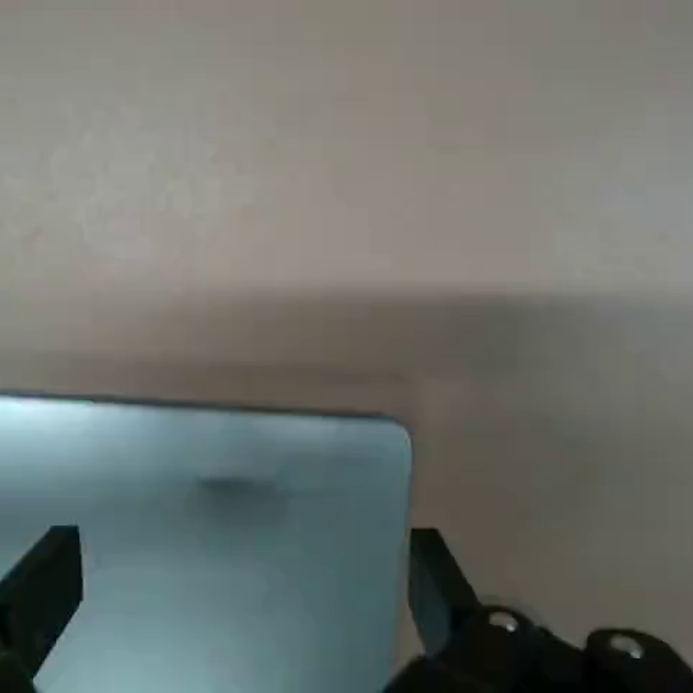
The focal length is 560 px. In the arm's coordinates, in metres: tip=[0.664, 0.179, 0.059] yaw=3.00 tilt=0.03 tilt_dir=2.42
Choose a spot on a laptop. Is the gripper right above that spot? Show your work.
Laptop: at (241, 533)
Where the gripper would land: (254, 469)
Error right in the picture ≈ -0.006 m
Error up in the picture ≈ -0.025 m
Picture right, in the arm's axes = (cos(yaw), sin(yaw)) = (cos(3.00), sin(3.00)) = (-0.990, 0.141)
Picture up, in the arm's axes = (-sin(yaw), cos(yaw)) = (-0.141, -0.990)
Move = error right · picture right + error up · picture up = -0.006 · (-0.990, 0.141) + (-0.025) · (-0.141, -0.990) = (0.009, 0.024) m
New position = tip + move = (0.664, 0.179) + (0.009, 0.024) = (0.673, 0.203) m
Distance to move = √(0.009² + 0.024²) = 0.026 m
Lined up (within 0.02 m)? 0.026 ≥ 0.02, so no
